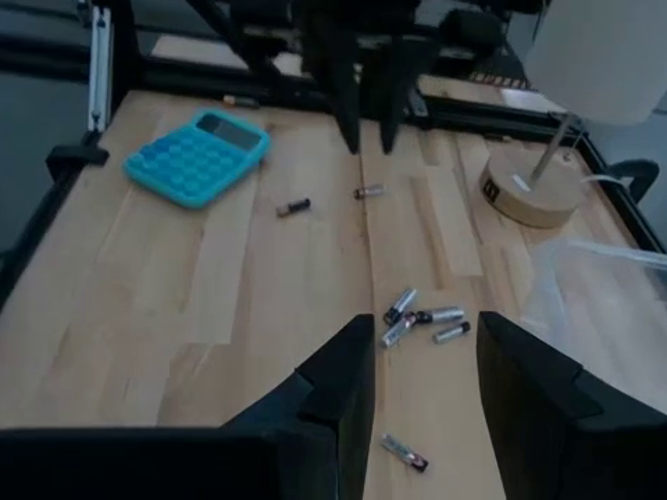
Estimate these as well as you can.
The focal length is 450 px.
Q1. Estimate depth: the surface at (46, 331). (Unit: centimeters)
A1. It's about 40.7 cm away.

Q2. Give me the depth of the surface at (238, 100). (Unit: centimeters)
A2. Close to 68.0 cm.

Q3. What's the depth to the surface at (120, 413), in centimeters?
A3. Estimated at 36.7 cm.

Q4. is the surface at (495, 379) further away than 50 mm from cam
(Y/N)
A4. Y

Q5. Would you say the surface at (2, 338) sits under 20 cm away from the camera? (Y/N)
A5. N

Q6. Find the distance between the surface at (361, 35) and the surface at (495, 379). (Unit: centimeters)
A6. Around 27.9 cm, point to point.

